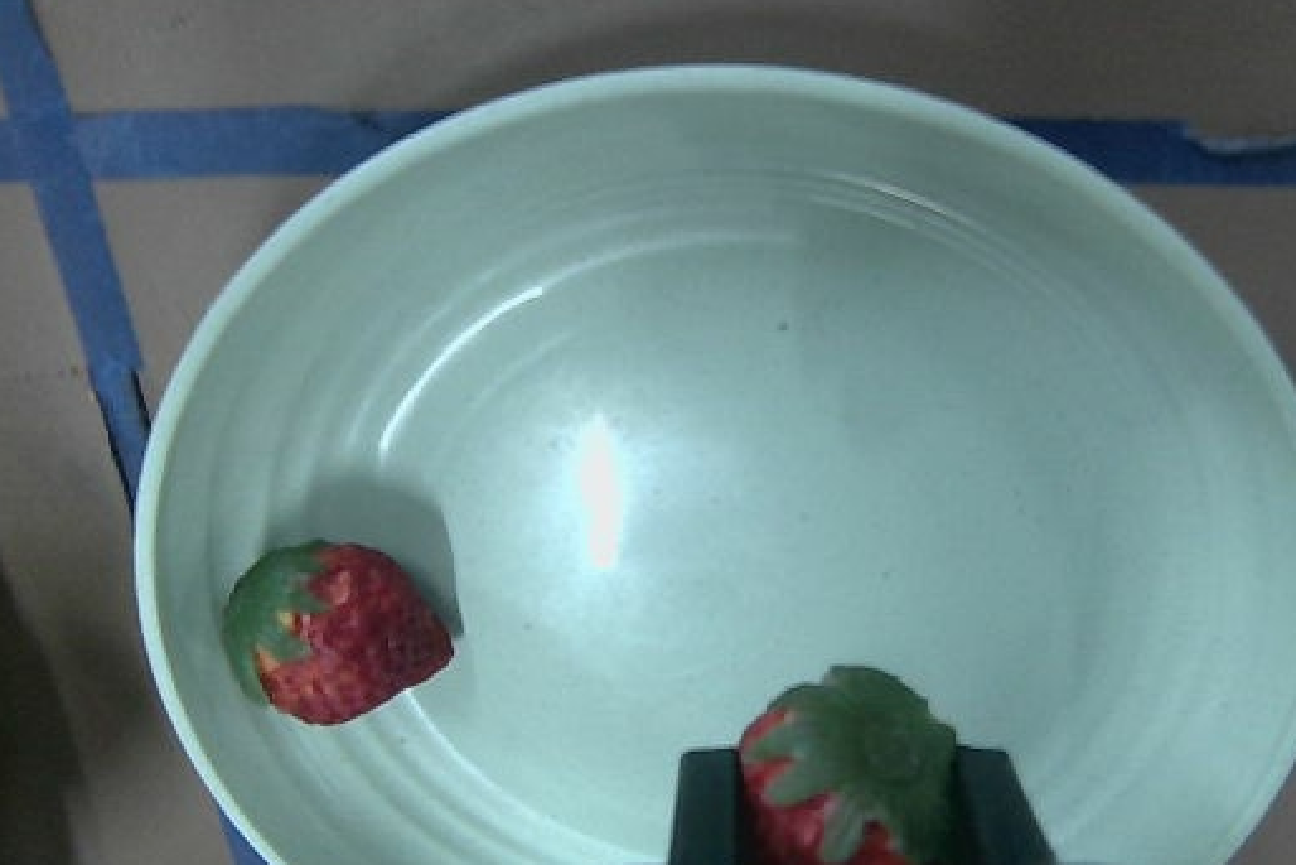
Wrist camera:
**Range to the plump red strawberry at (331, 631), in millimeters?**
193 mm

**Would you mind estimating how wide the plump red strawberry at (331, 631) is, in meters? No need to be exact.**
0.03 m

